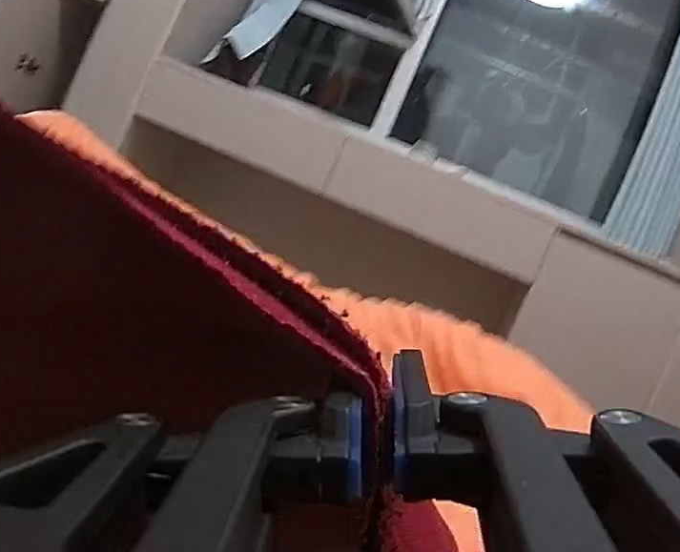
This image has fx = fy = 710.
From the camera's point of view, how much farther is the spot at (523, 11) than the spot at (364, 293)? approx. 0.59m
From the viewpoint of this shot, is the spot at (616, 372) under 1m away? no
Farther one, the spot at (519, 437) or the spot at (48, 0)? the spot at (48, 0)
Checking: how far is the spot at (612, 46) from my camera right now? approx. 2.73m
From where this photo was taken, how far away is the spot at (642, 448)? approx. 0.08m
